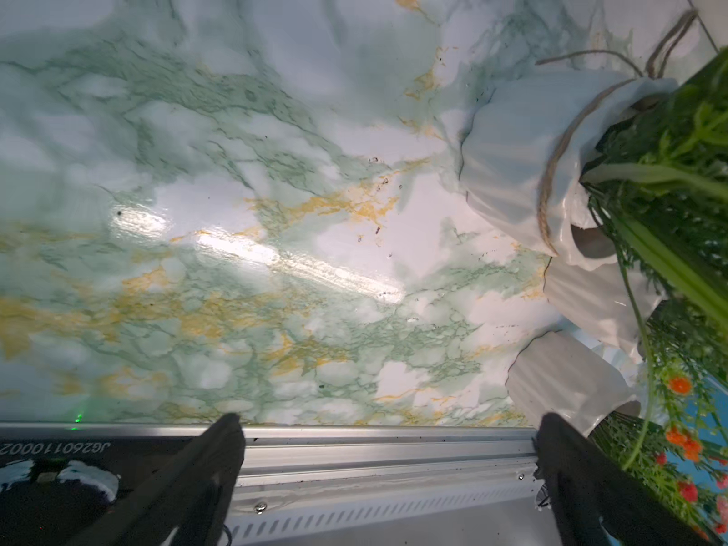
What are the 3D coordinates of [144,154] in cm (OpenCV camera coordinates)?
(-9.8, -5.0, 14.2)

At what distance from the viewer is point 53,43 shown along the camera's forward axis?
119 mm

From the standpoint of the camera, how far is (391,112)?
16.6 cm

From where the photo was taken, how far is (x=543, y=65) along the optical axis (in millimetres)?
181

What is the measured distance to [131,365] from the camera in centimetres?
18.5

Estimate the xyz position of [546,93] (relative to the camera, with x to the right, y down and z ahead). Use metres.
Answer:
(0.091, -0.083, 0.142)

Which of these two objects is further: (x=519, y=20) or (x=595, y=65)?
(x=595, y=65)

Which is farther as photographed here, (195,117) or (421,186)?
(421,186)

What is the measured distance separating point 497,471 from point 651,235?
408mm

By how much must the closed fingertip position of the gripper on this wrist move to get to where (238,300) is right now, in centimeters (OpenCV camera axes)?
(-8.0, -3.1, 9.0)

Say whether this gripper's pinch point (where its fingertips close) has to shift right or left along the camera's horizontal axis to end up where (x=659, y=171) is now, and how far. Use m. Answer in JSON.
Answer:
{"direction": "right", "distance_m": 0.083}

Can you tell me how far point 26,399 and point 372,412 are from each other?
0.703 ft

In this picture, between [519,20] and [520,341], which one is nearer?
[519,20]

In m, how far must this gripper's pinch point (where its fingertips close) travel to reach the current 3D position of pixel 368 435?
0.21

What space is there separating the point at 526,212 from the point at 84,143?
7.99 inches

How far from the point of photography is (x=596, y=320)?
0.23 m

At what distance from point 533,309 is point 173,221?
29.4 centimetres

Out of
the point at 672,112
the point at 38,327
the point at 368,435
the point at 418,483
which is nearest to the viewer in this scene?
the point at 672,112

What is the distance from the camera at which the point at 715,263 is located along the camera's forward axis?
0.273ft

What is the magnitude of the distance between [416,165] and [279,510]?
0.29 metres

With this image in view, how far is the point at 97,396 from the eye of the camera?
0.615 feet

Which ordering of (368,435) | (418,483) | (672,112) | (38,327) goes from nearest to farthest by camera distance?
(672,112) < (38,327) < (368,435) < (418,483)

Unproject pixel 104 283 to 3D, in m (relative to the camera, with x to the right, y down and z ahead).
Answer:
(-0.128, 0.004, 0.162)

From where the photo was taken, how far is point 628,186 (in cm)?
10.0

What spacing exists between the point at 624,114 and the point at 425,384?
0.23 m

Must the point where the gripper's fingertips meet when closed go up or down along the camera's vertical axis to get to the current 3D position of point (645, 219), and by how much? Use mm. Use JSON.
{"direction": "up", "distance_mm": 63}

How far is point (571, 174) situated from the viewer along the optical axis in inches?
4.89
